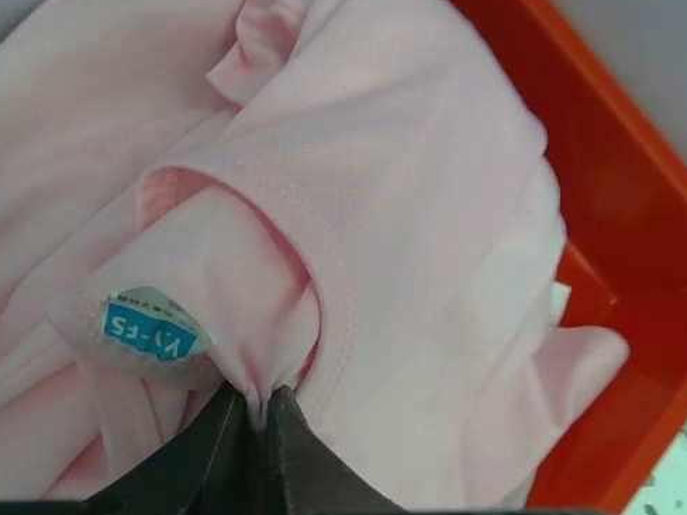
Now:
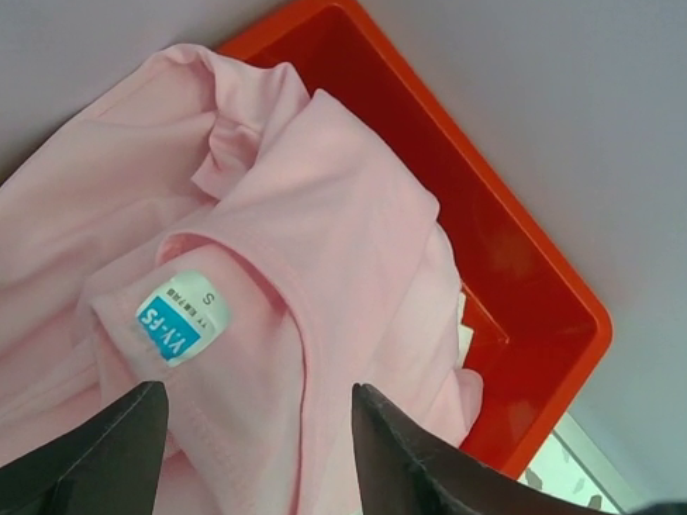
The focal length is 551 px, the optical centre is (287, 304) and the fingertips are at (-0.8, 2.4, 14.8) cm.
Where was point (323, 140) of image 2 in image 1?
[389, 28]
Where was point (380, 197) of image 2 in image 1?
[464, 113]
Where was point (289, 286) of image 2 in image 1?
[315, 245]
